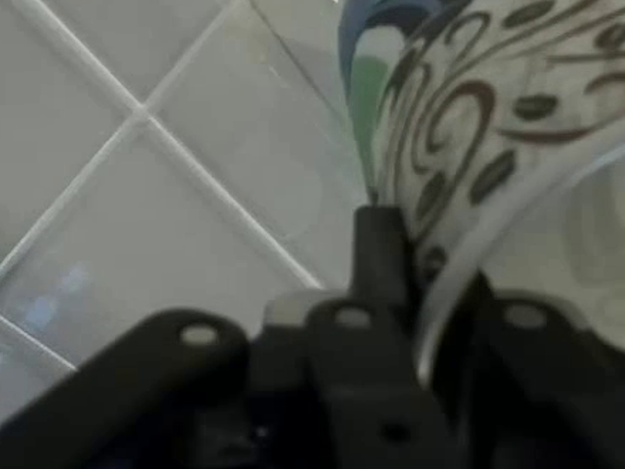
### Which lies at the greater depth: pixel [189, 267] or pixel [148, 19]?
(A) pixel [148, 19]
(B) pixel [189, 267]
B

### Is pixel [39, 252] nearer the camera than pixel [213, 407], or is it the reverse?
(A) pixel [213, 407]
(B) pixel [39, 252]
A

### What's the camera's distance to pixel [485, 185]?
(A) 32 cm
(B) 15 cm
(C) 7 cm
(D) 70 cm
B

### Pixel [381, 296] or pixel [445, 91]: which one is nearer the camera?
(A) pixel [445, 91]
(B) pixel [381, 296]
B

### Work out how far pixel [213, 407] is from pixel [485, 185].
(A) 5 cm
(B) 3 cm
A

